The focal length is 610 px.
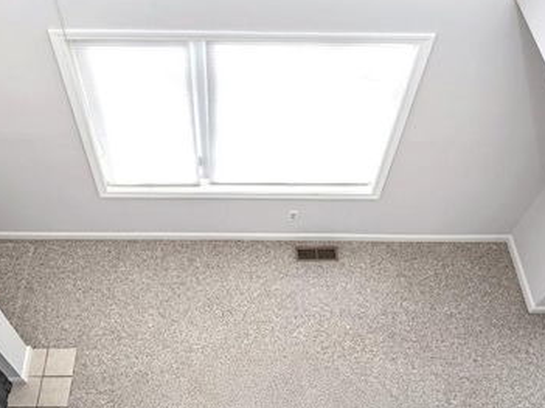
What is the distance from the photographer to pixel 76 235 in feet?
11.0

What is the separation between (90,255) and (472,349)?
6.80 feet

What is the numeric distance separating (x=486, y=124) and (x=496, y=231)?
93 centimetres

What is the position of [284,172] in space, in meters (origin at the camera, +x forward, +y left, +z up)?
(3.10, -0.06, 0.16)

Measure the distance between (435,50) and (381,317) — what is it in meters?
1.43

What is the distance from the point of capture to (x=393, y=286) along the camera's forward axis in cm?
331

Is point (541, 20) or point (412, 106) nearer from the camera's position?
point (541, 20)

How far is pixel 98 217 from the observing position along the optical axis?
10.7 ft

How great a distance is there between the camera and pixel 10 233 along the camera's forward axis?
3.35 m

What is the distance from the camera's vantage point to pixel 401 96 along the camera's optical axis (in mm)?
2651

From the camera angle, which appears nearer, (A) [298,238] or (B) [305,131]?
(B) [305,131]

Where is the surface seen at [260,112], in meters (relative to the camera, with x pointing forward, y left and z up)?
(2.77, 0.06, 0.42)

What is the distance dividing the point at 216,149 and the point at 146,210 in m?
0.56

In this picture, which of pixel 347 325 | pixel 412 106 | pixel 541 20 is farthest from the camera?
pixel 347 325

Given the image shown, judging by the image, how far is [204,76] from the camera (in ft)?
8.36

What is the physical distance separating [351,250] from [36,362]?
175cm

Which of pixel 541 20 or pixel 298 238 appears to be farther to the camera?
pixel 298 238

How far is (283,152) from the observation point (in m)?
2.98

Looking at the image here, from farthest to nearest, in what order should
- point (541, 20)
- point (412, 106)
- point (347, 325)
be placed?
1. point (347, 325)
2. point (412, 106)
3. point (541, 20)

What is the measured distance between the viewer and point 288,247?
3.42m

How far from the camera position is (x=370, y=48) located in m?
2.49

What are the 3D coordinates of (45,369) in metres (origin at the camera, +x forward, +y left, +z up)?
(2.91, 1.10, -0.80)

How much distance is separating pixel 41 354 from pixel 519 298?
8.17 ft
